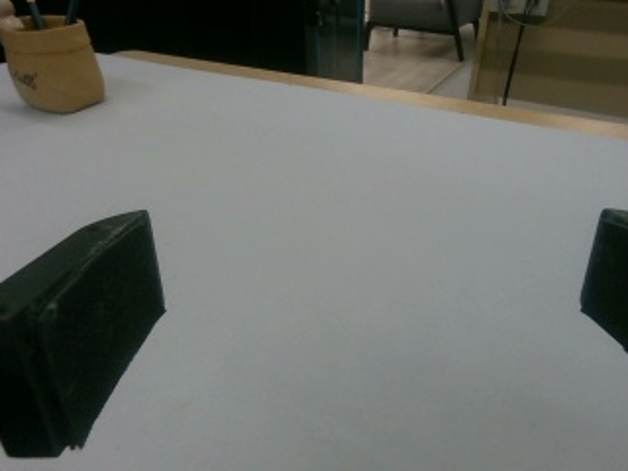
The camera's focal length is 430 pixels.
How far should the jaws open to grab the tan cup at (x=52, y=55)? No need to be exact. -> Roughly 78mm.
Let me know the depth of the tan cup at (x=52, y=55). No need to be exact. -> Roughly 392mm.
